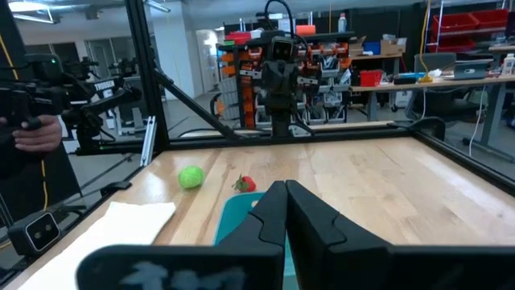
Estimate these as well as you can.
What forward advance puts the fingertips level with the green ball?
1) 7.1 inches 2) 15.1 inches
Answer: 2
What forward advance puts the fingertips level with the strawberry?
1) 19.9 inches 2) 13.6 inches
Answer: 2
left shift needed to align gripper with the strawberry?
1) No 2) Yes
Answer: 2
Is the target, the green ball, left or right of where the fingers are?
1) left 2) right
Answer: 1
